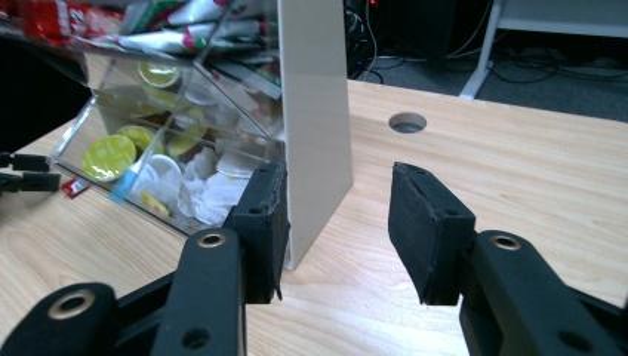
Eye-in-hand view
Estimate depth: the spot at pixel (547,103). I need it in m. -> 1.470
the spot at pixel (265,55) further from lens than the spot at pixel (159,184)
True or false? -> false
How far is the spot at pixel (413,30) from where the picture was taken, in m? -> 1.736
Tell me the distance between the camera and the spot at pixel (568,54). I need it in m. -> 1.745
What is the Euclidean distance between the spot at pixel (292,200) and the spot at pixel (291,309), in m? -> 0.093
